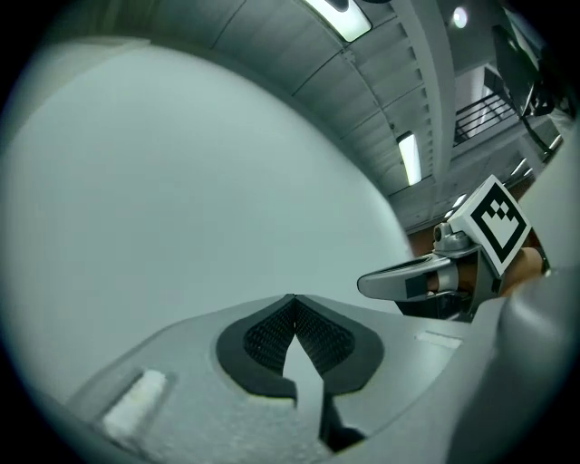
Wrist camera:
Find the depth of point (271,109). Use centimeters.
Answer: 52.6 centimeters
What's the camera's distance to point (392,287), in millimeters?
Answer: 117 millimeters
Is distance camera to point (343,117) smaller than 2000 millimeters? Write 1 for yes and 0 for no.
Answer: 1
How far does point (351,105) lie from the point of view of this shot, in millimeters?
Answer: 904 millimeters
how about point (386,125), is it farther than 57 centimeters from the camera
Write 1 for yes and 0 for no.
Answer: 1
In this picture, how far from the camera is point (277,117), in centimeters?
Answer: 52.9 centimeters
